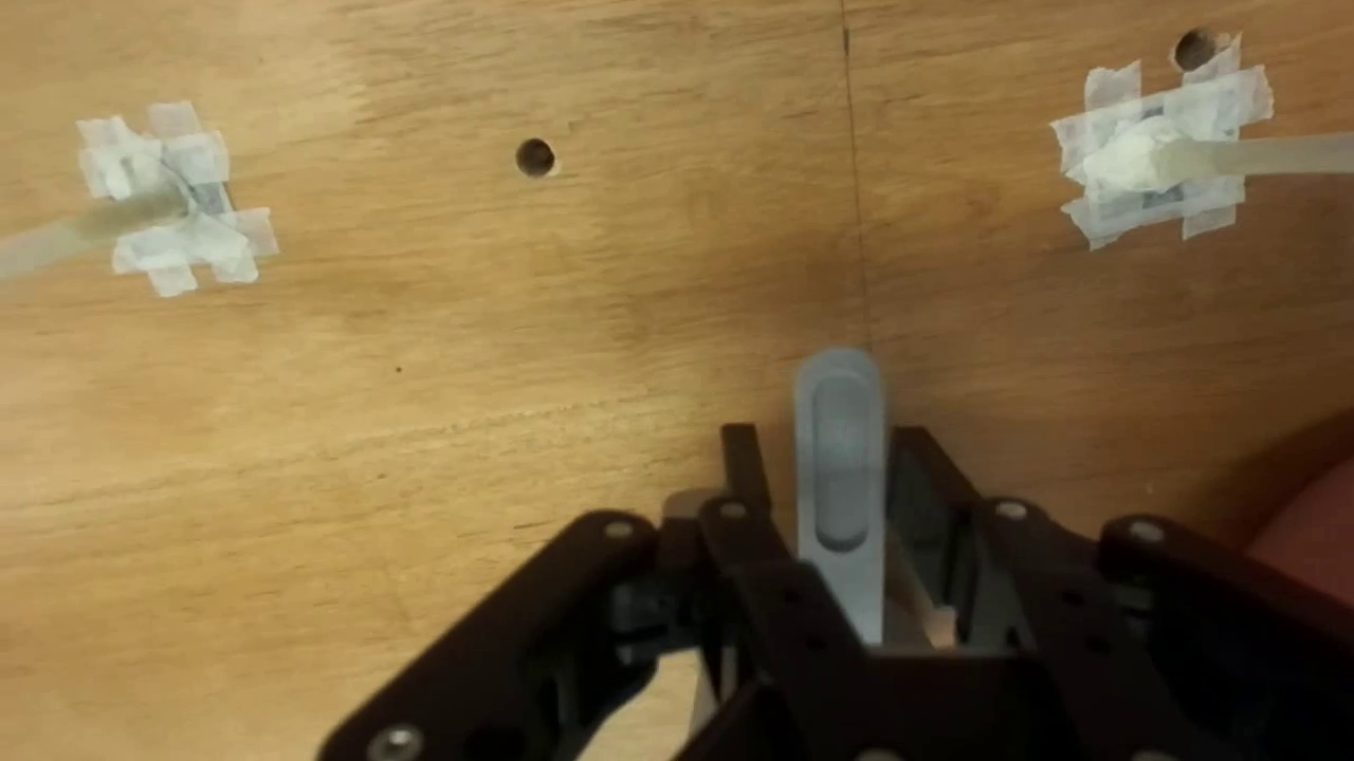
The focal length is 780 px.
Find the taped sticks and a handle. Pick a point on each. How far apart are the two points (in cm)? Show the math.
Taped sticks: pixel (1259, 160), depth ≈ 15.8 cm
Handle: pixel (842, 476), depth ≈ 16.6 cm
Offset in the image plane ≈ 10.6 cm
Depth offset = 16.6 − 15.8 = 0.8 cm
Straight-line distance = √(offset in the image plane² + depth offset²) = √(10.6² + 0.8²) = 10.6 cm
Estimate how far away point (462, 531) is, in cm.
24.8
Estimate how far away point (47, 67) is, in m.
0.20
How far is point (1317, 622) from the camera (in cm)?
9.8
